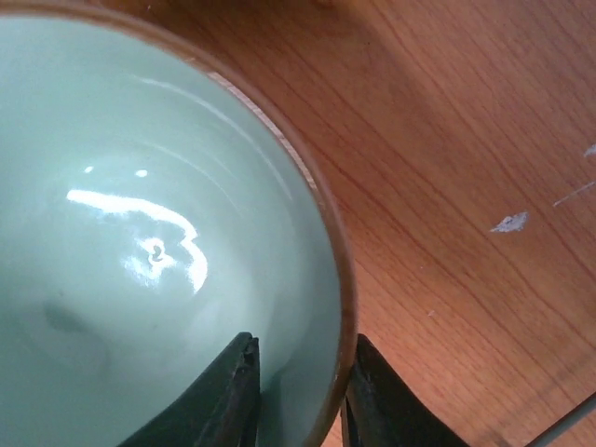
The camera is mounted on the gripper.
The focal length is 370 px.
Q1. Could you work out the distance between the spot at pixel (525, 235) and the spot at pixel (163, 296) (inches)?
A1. 5.2

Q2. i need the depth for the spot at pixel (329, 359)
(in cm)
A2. 7.9

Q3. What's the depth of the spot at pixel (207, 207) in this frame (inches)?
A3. 4.5

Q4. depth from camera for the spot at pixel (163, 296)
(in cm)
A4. 12.9

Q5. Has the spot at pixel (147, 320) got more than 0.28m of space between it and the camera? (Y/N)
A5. N

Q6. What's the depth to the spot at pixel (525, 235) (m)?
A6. 0.133

